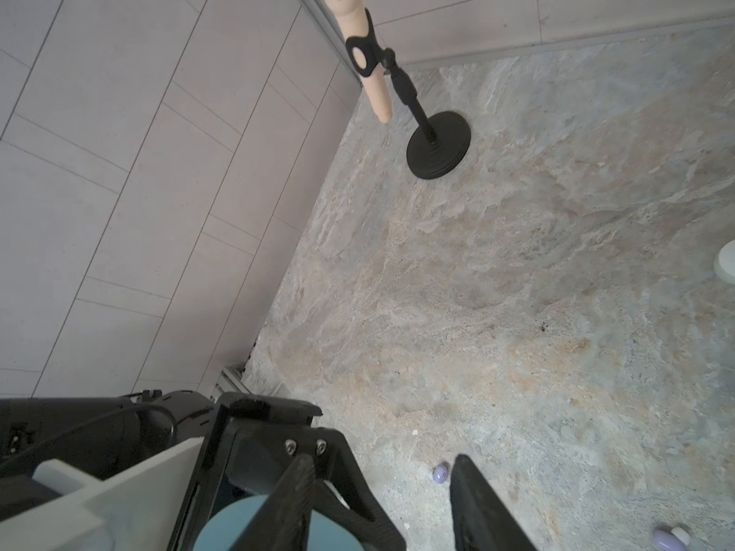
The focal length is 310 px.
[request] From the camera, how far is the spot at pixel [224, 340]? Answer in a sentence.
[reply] The distance from the camera to the spot at pixel [224, 340] is 71 centimeters.
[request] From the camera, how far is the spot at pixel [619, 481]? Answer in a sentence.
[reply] The distance from the camera to the spot at pixel [619, 481] is 29 centimeters.
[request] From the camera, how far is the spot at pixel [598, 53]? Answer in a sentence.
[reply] The distance from the camera to the spot at pixel [598, 53] is 44 centimeters.
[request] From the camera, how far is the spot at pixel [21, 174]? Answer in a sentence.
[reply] The distance from the camera to the spot at pixel [21, 174] is 45 centimeters.
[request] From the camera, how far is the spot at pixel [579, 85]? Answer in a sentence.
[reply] The distance from the camera to the spot at pixel [579, 85] is 45 centimeters.
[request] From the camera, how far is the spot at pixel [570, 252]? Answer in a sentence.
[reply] The distance from the camera to the spot at pixel [570, 252] is 38 centimeters.
